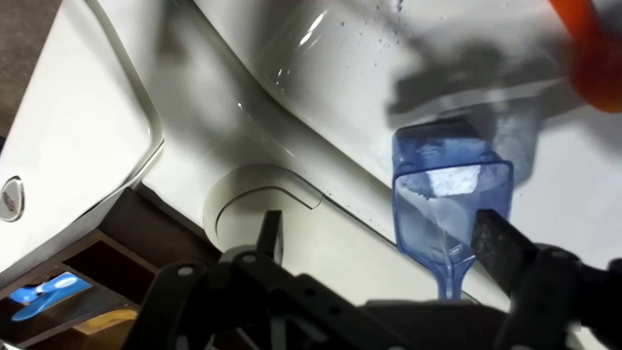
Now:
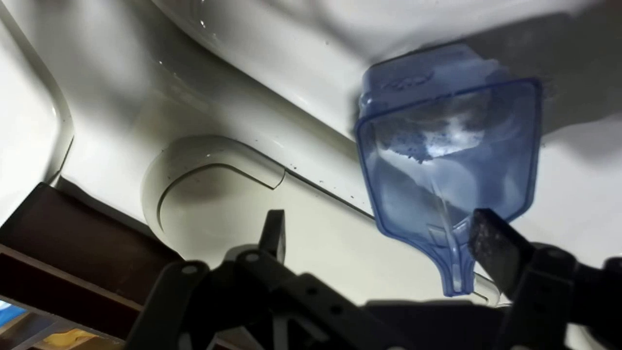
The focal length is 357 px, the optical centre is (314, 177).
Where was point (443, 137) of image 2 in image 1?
[446, 184]
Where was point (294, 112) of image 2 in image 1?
[337, 154]
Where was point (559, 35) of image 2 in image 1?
[534, 121]
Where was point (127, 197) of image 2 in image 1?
[193, 204]
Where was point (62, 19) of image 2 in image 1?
[176, 73]
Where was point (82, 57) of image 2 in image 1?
[185, 101]
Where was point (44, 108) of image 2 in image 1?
[141, 130]
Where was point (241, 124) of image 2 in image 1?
[296, 159]
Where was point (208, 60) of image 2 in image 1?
[281, 113]
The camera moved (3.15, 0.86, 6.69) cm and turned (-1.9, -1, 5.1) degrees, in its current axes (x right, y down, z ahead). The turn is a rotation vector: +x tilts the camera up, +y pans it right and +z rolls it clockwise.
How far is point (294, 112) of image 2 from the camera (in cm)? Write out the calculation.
In image 1: (337, 154)
Lens distortion: small
Without the rotation = (337, 154) rotated by (1.9, 1, -5.1) degrees = (341, 140)
Parallax in x = 341 - 294 = 47 px
Pixels from centre = 341 - 314 = 27 px
Depth = (focal length × move right - pixels from centre × move ahead) / parallax = (357 × 3.15 - 27 × 6.69) / 47 = (1124.55 - 180.63) / 47 = 943.92 / 47 = 20.1 cm
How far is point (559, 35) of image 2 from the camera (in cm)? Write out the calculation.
In image 1: (534, 121)
Lens distortion: small
Without the rotation = (534, 121) rotated by (1.9, 1, -5.1) degrees = (538, 88)
Parallax in y = 88 - 35 = 53 px
Pixels from centre = 88 - 177 = -89 px
Depth = (focal length × move down - pixels from centre × move ahead) / parallax = (357 × 0.86 - (-89) × 6.69) / 53 = (307.02 - (-595.41)) / 53 = 902.43 / 53 = 17.0 cm
